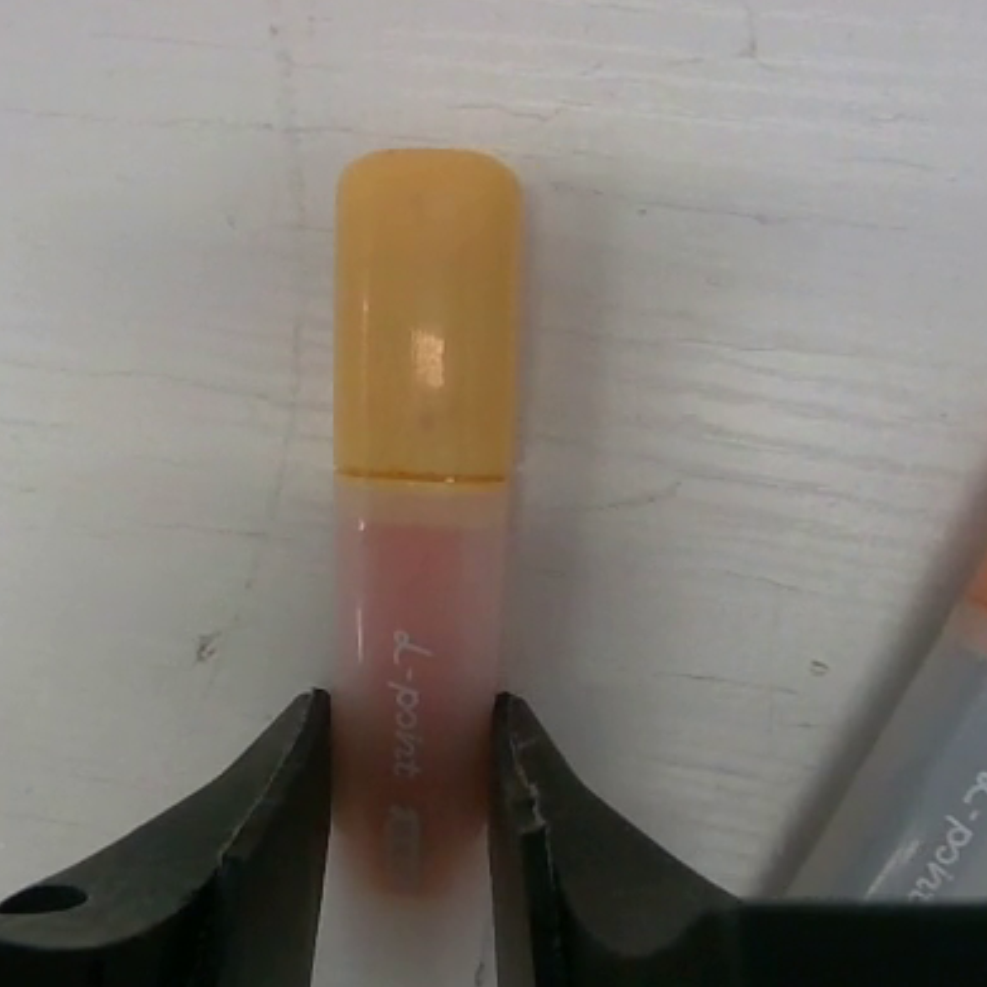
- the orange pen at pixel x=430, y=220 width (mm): 22
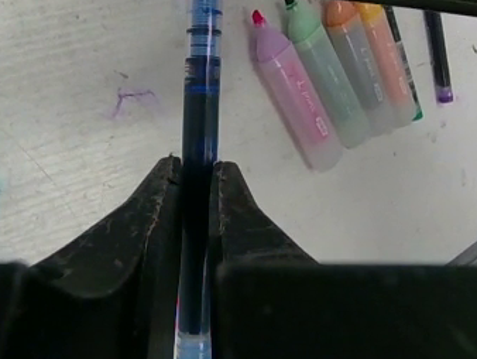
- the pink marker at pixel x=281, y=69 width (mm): 23
